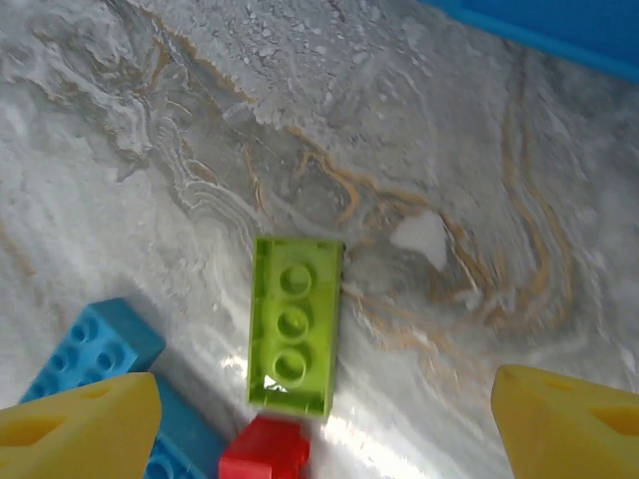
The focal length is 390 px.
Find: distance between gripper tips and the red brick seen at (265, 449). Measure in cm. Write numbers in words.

Six centimetres

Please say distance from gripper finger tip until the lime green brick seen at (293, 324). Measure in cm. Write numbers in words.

Five centimetres

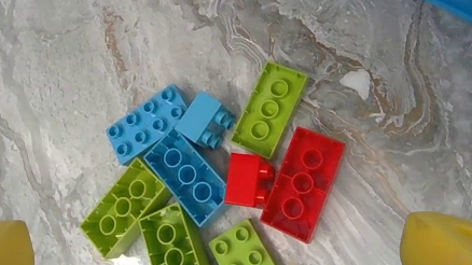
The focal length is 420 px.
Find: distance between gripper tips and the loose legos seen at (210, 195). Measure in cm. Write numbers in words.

Eighteen centimetres

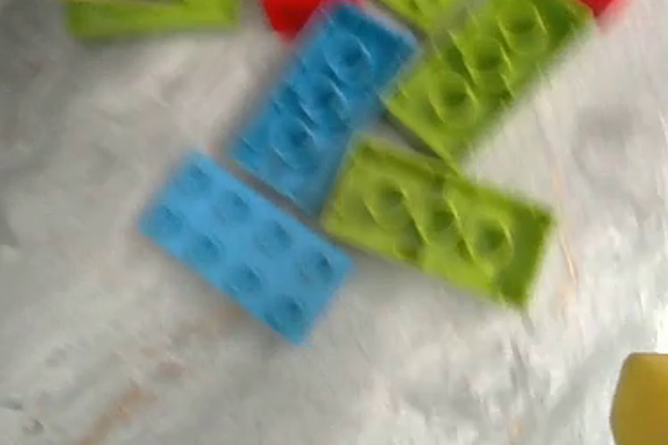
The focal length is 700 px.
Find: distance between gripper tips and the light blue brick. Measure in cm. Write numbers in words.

Thirteen centimetres

